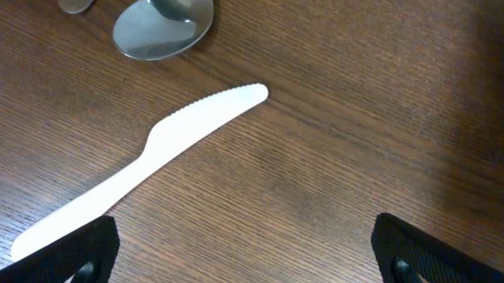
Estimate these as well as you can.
Which horizontal direction in the frame should the gripper slide to line up with the metal spoon @ x=164, y=23?
left
Assuming the white plastic knife @ x=193, y=121 stays put, should the metal spoon @ x=164, y=23 be carried down or up in the picture to reach it?
down
If the goal is alignment with the white plastic knife @ x=193, y=121, is the correct sideways move for the gripper right or left?
left
